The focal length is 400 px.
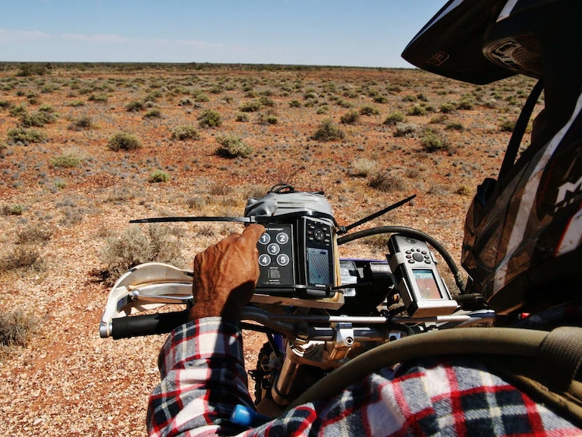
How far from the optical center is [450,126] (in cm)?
1580

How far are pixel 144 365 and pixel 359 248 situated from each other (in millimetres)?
3620

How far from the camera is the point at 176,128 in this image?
13664 millimetres

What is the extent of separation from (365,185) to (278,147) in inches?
163

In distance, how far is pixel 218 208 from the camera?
7.53 meters

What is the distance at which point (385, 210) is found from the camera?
176cm

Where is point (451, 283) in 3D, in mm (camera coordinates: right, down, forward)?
(1968, 798, 4970)

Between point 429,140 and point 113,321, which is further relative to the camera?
point 429,140

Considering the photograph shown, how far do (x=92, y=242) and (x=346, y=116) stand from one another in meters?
13.1

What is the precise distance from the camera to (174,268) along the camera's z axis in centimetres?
165

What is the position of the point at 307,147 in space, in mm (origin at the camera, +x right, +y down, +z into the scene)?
(520, -2199, 12593)

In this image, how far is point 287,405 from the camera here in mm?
2066

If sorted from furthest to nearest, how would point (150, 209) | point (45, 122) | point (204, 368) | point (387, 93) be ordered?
point (387, 93) → point (45, 122) → point (150, 209) → point (204, 368)

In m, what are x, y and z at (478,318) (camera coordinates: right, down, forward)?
(0.74, 0.39, 1.61)

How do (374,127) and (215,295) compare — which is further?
(374,127)

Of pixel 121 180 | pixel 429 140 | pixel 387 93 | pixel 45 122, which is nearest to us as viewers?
pixel 121 180

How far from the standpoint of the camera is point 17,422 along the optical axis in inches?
125

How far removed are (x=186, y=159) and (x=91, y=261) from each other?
6.14 m

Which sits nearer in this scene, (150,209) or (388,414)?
(388,414)

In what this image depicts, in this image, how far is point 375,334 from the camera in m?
1.59

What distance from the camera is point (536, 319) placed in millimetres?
811

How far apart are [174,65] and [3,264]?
244 feet

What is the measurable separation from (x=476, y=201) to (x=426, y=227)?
6.39 metres
